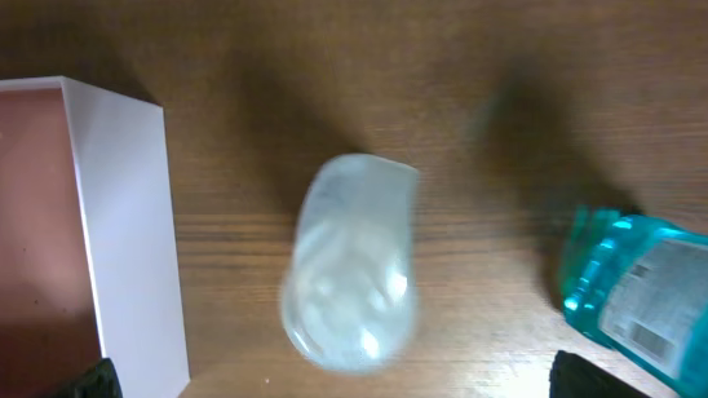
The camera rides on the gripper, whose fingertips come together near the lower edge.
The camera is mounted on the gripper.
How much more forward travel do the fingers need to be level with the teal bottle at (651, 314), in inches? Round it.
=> Roughly 3 in ahead of the tips.
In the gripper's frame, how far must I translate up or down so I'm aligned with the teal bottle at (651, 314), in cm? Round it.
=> The gripper should go 4 cm down.
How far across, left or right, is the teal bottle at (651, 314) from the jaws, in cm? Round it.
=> Around 15 cm right.
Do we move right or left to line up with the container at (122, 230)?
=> Left, judging by the image.
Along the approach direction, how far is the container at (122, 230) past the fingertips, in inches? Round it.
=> 5 in forward.
